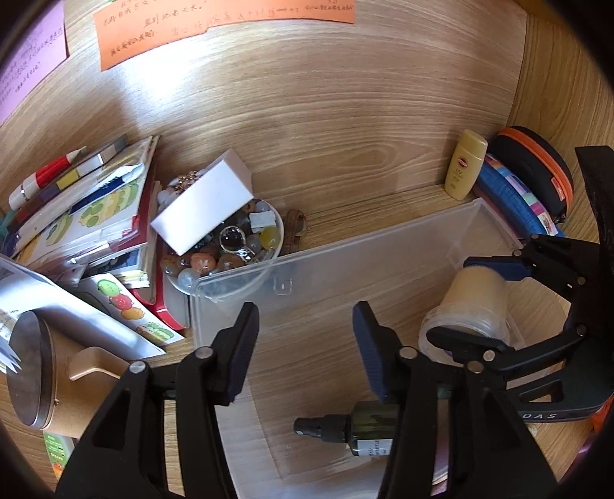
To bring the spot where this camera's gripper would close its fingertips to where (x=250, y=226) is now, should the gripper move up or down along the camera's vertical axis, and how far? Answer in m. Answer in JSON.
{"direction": "up", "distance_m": 0.052}

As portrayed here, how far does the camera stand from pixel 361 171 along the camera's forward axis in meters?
0.26

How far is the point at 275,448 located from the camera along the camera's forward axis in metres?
0.13

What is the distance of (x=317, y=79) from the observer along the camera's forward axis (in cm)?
16.6

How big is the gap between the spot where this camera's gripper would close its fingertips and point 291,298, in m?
0.08

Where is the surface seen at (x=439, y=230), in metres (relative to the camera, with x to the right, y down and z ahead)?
(0.116, -0.016, 0.184)

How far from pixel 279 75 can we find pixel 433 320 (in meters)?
0.22

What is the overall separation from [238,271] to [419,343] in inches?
5.39

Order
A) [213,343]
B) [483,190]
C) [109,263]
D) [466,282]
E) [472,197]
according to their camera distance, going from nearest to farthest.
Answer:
[213,343] < [109,263] < [466,282] < [483,190] < [472,197]

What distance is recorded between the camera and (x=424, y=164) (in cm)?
28.2

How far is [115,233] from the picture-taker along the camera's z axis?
89 millimetres

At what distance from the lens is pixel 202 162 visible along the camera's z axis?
189 mm

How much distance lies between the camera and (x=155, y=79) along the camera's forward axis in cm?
11.7

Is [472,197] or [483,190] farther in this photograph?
[472,197]

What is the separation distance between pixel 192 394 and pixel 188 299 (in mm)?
164

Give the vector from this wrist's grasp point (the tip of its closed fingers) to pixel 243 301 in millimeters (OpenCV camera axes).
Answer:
(-50, 6, 47)

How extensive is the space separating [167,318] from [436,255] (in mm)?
260

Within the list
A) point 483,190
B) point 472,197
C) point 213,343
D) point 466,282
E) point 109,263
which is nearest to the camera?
point 213,343

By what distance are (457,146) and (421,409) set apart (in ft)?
1.06

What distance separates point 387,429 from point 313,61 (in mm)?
272

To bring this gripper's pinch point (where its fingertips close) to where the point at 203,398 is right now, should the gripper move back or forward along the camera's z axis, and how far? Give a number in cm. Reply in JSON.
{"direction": "back", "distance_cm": 7.7}

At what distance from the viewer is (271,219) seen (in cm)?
19.2

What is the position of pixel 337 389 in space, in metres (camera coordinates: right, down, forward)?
(0.023, 0.110, 0.160)

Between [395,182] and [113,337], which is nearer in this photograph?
[113,337]

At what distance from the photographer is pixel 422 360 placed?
6.9 cm

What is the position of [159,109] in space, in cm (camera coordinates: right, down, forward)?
(-11.9, -11.1, 13.8)

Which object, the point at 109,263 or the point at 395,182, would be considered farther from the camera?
the point at 395,182
